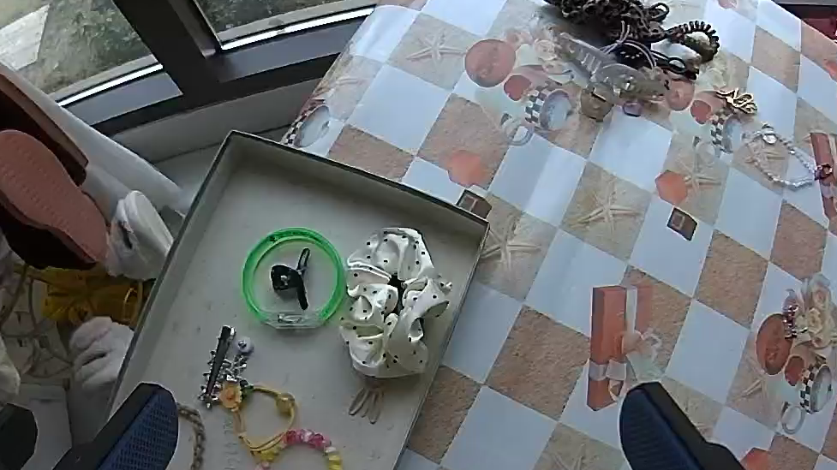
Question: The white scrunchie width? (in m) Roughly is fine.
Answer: 0.07 meters

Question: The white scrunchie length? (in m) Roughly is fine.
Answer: 0.10 meters

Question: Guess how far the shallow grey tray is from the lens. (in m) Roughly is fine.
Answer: 0.41 meters

